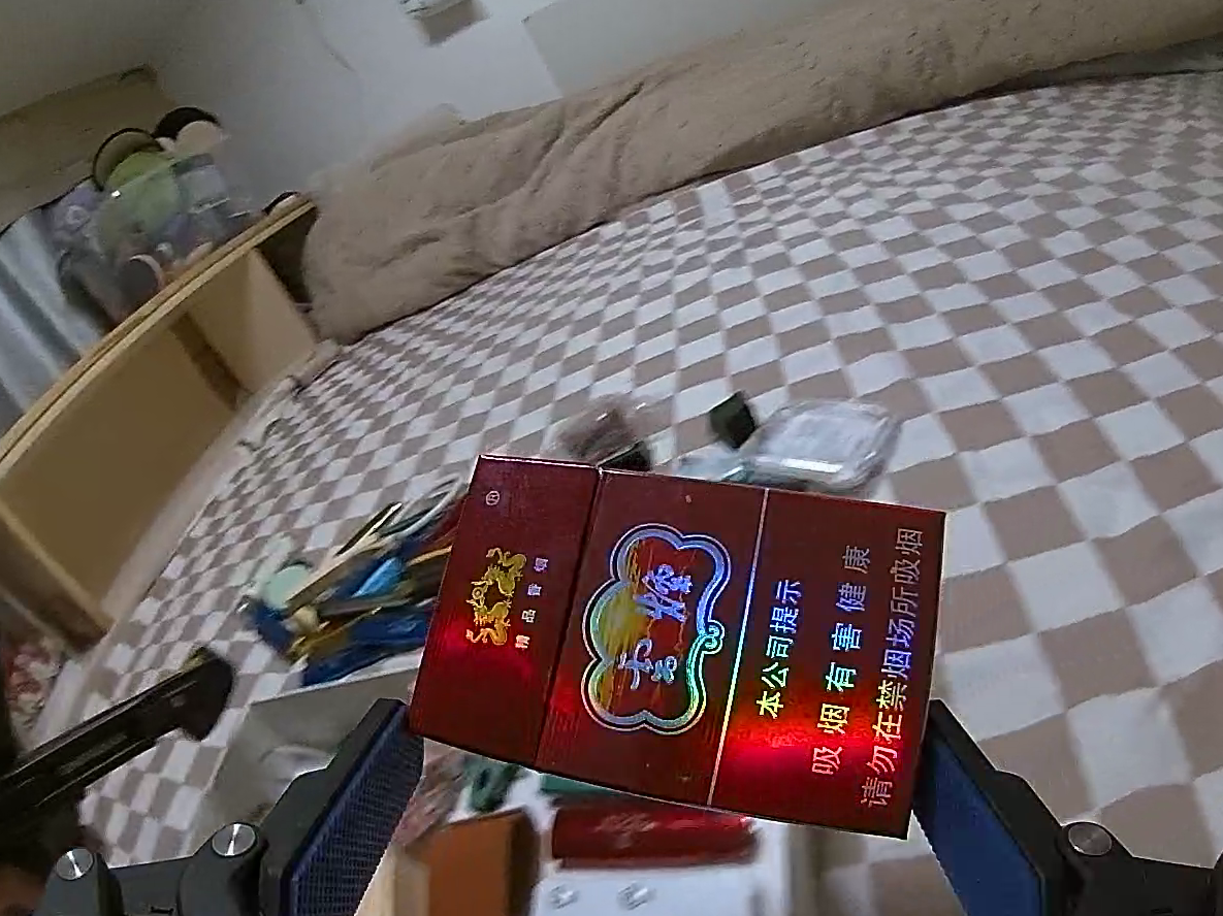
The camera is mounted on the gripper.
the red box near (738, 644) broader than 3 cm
yes
